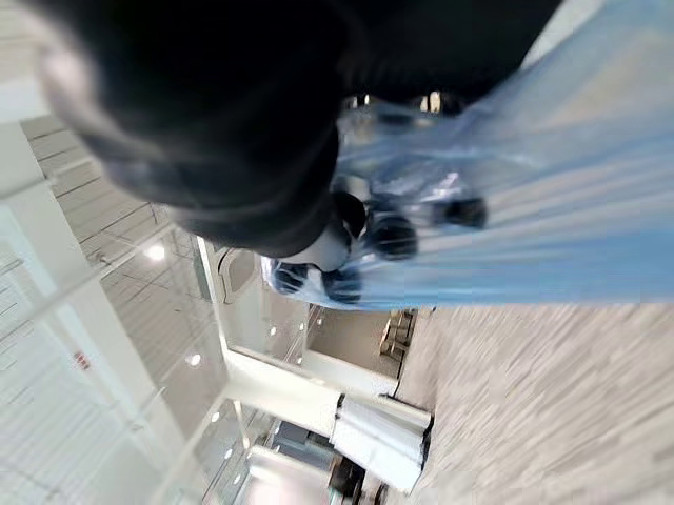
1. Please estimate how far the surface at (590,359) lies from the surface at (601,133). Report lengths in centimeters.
About 144.3cm
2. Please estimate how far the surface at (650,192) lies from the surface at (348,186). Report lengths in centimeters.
About 8.4cm
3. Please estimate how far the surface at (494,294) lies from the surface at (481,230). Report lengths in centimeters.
About 2.6cm
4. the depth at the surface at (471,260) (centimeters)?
About 11.2cm
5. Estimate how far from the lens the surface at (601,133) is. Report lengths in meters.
About 0.087m
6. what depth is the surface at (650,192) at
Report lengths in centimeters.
About 9.1cm
